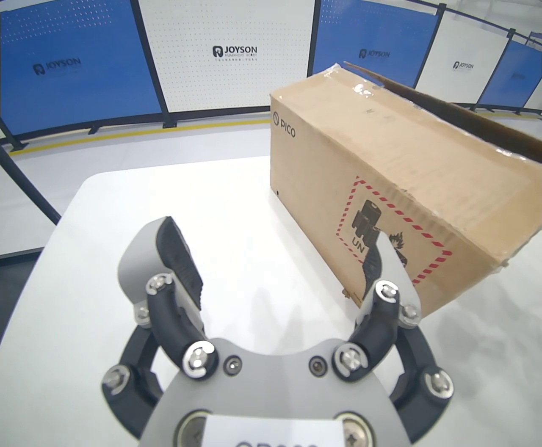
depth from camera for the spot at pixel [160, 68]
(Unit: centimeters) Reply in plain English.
From the viewpoint of this photo, the spot at pixel [160, 68] is 171.1 cm away.
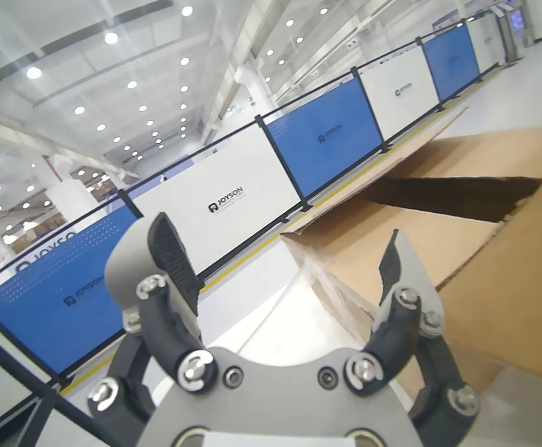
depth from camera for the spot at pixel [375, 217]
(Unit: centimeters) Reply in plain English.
From the viewpoint of this photo, the spot at pixel [375, 217] is 24.5 cm away.
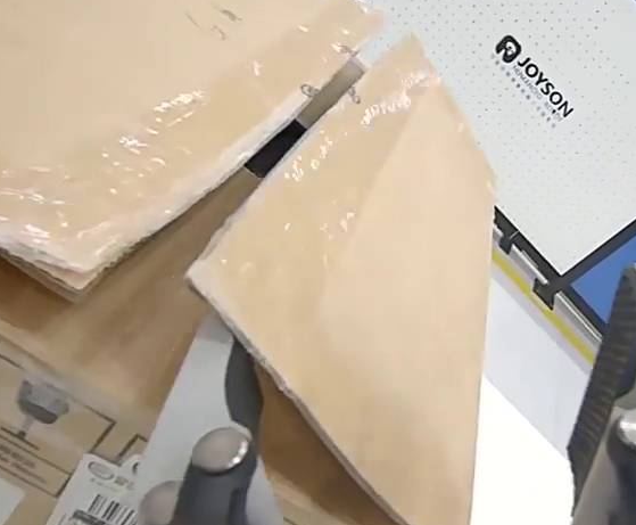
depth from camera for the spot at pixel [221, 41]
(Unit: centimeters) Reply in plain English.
From the viewpoint of this photo, the spot at pixel [221, 41] is 23.8 cm away.
